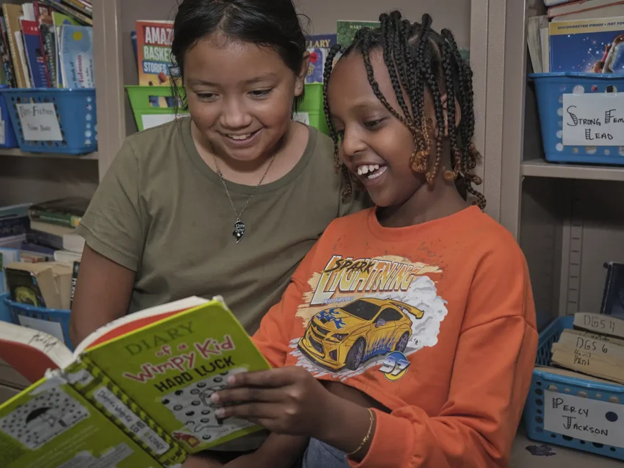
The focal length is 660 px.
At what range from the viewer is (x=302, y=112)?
1416 mm

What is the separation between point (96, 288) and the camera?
3.97 ft

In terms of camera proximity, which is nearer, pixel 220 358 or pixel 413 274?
pixel 220 358

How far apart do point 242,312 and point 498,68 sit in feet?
2.06

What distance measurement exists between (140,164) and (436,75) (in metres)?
0.56

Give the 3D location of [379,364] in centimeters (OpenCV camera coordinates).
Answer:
(10, 19, 97)

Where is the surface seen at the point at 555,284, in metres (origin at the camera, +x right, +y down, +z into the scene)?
(0.54, 0.11, 1.48)

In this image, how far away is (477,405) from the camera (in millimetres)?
865

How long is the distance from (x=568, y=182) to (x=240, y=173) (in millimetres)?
738

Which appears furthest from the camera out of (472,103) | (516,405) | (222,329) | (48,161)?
(48,161)

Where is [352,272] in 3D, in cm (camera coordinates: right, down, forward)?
(7, 6, 107)

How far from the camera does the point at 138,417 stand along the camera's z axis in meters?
0.84

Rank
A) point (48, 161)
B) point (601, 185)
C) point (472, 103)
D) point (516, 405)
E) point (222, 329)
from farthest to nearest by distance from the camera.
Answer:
point (48, 161), point (601, 185), point (472, 103), point (516, 405), point (222, 329)

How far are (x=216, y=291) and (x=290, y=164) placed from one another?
0.28 metres

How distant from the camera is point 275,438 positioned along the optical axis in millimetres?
1075

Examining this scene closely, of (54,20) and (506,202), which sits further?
(54,20)

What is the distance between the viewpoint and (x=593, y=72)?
3.62 ft

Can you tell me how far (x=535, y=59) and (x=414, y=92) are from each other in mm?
297

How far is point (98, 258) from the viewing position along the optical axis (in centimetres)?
120

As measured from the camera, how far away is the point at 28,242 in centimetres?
196

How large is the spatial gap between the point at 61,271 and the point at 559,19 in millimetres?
1234

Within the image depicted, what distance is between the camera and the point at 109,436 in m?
0.85

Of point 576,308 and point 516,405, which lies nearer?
point 516,405
